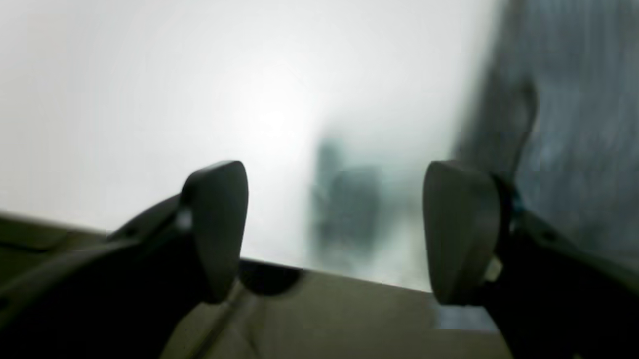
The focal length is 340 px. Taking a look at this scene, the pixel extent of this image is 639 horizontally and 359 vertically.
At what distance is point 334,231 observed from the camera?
220mm

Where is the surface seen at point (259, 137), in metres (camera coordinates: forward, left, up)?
(0.211, 0.036, 0.025)

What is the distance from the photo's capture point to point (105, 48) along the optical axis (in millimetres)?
208

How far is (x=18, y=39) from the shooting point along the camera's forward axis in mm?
216

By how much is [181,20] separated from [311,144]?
0.318 ft

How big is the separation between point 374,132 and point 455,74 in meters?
0.053

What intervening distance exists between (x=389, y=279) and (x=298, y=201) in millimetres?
80

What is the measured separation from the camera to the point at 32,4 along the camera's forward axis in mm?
207

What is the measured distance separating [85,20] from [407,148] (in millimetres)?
196

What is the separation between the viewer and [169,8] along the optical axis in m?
0.194

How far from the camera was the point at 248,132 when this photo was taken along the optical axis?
211 millimetres

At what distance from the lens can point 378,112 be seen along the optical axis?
7.55 inches

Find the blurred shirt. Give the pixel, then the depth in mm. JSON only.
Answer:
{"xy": [626, 127], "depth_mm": 164}

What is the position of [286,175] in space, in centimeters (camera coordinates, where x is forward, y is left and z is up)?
(21.5, 2.0, 0.2)

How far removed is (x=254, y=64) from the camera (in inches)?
7.74
